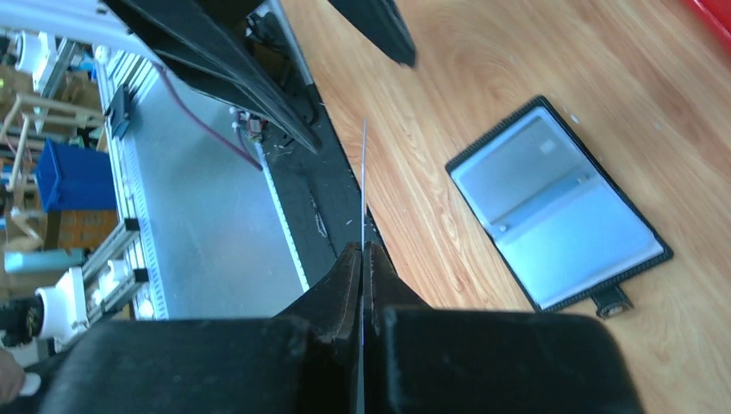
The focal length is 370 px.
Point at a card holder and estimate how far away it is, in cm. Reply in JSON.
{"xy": [574, 237], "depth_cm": 28.5}
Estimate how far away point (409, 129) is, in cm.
38.8
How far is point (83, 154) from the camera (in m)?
2.525
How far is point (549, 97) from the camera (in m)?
0.309
